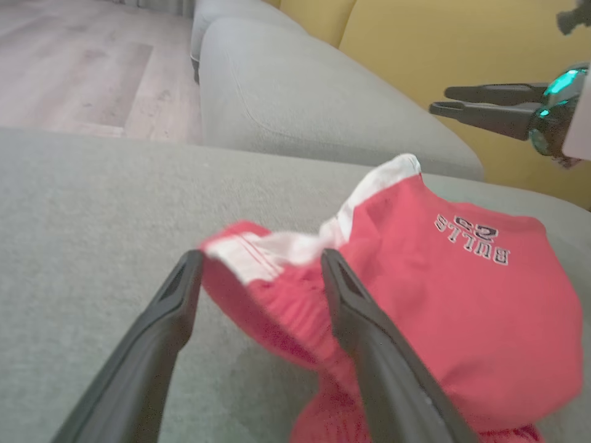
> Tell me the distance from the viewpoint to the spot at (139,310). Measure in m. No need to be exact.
0.14 m
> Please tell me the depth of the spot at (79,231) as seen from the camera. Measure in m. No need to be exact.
0.17 m
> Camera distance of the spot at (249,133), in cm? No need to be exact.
50 cm
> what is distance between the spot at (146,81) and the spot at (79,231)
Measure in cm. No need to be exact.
147 cm
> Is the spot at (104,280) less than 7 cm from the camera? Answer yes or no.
no
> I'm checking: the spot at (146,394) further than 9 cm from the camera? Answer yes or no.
no
